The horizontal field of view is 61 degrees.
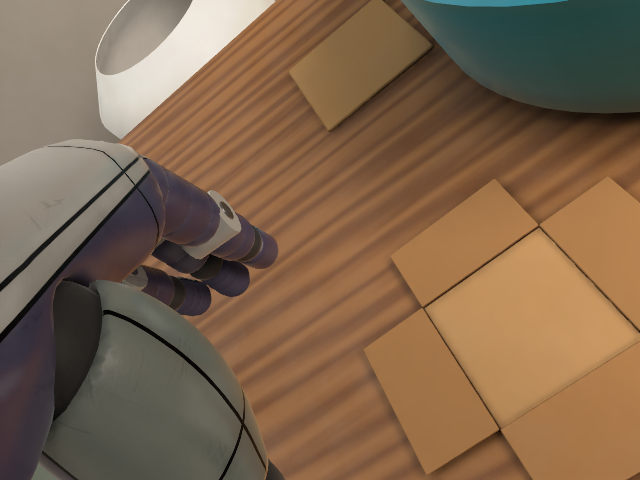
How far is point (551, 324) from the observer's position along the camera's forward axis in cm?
34.7

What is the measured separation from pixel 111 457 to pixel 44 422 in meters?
0.013

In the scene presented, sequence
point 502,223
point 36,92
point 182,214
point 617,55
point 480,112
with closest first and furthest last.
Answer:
point 182,214 < point 617,55 < point 502,223 < point 480,112 < point 36,92

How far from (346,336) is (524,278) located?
5.54 inches

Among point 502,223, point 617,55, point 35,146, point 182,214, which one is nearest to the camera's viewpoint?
point 182,214

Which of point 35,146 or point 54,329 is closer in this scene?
point 54,329

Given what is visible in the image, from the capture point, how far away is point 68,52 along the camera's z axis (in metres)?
1.927

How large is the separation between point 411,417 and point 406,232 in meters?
0.148

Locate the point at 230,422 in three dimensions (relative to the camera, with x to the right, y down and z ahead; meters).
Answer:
(-0.014, 0.029, 0.088)

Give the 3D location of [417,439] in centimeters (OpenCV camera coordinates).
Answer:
(6.4, 13.0, 35.6)

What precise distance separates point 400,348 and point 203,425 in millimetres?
322

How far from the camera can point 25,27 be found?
1.826 meters

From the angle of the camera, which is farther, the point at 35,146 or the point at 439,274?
the point at 35,146

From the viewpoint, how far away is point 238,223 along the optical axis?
0.564ft

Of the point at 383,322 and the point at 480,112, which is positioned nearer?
the point at 383,322

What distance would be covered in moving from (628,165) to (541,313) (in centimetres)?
12.0

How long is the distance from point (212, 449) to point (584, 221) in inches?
13.47

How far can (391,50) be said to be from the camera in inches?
21.63

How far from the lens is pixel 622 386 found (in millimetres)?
309

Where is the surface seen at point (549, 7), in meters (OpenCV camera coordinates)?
(0.118, -0.120, 0.281)

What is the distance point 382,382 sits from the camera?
1.274ft

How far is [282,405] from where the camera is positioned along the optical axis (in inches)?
16.97

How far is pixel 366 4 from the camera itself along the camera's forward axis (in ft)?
1.996
